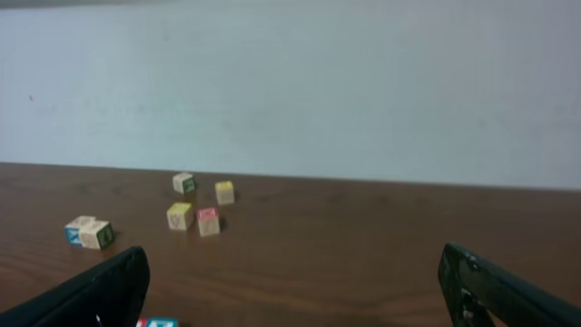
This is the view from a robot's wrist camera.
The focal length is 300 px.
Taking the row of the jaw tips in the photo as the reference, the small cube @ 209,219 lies above it.
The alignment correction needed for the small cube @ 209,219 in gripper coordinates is 12cm left and 19cm down.
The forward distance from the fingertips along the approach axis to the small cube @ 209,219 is 30cm.
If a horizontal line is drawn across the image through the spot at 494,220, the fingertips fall below it.
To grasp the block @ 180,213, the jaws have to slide left.
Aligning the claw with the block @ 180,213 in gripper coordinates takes 17cm left and 19cm down.
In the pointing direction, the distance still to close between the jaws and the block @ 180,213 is 31cm.
